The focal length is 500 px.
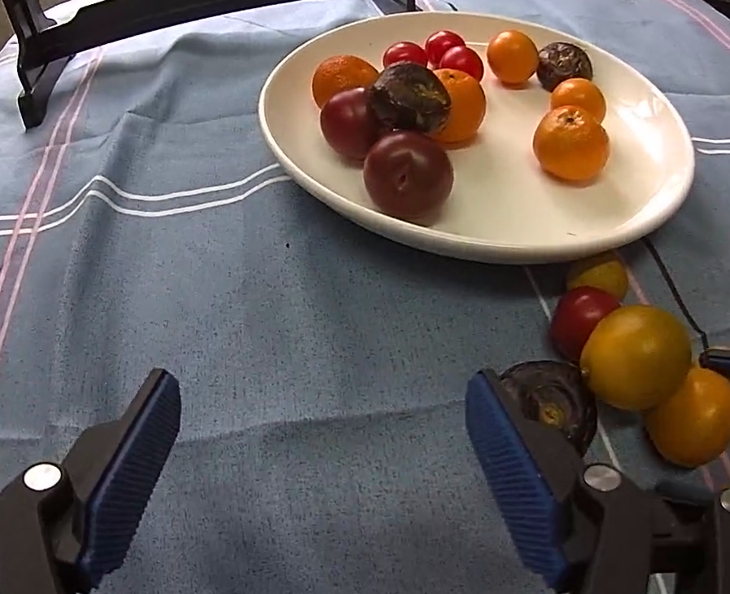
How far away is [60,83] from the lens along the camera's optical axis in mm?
366

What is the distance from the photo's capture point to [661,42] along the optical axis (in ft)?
1.293

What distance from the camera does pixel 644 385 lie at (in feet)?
0.479

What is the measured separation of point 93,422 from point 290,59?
244mm

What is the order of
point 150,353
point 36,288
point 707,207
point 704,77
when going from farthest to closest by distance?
1. point 704,77
2. point 707,207
3. point 36,288
4. point 150,353

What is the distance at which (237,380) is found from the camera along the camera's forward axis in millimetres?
193

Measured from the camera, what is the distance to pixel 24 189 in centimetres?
27.1

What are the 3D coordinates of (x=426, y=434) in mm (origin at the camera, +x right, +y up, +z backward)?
(23, -51, -180)

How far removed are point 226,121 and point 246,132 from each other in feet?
0.077

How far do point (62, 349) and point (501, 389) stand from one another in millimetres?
181

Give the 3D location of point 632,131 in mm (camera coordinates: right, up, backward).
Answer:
(174, 101, -276)

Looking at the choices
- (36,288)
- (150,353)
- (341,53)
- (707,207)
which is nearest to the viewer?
(150,353)

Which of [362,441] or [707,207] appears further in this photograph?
[707,207]

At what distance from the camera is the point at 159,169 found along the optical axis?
0.921 feet

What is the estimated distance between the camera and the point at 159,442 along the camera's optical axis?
10.2 cm

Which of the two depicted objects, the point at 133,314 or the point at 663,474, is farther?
the point at 133,314

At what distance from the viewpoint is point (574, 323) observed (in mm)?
185

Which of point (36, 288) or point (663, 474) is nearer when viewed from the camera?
point (663, 474)

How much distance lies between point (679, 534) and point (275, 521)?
0.129 metres

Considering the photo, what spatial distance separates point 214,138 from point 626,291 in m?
0.257

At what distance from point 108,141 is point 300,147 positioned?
0.134 metres

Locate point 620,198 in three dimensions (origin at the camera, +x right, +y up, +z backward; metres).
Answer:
(0.140, 0.050, -0.244)

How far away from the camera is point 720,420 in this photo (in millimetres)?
143
